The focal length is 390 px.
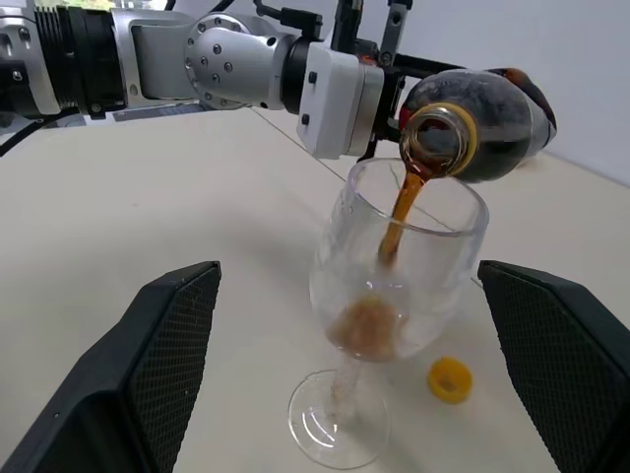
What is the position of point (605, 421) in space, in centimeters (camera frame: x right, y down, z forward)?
(4.6, 2.9, 6.1)

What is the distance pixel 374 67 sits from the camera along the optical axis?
0.193 m

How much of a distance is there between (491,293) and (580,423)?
0.036 metres

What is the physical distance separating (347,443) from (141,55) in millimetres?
281

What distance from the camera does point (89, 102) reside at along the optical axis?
0.235m

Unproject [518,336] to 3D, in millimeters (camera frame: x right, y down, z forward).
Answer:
(46, 21, 85)

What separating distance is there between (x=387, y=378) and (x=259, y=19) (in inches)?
10.42

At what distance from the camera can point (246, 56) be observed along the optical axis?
230 mm

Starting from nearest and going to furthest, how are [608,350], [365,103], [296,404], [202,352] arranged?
[608,350] → [202,352] → [365,103] → [296,404]

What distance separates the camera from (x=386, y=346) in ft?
0.567

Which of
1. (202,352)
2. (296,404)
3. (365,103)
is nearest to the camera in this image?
(202,352)

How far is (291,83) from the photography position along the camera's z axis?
23.0 cm

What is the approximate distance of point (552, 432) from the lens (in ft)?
0.239

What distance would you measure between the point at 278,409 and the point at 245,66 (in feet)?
0.737

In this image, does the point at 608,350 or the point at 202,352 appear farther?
the point at 202,352

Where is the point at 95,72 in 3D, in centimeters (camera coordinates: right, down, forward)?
(-13.0, -10.0, 22.8)

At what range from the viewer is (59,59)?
21.7cm

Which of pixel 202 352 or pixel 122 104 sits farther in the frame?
pixel 122 104

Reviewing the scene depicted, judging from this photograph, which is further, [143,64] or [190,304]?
[143,64]

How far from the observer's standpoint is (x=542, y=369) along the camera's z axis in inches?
2.98

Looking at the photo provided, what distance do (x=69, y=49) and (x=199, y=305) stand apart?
0.213m

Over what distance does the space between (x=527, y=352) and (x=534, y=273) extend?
0.017 meters

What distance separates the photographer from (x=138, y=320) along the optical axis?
6.8 centimetres
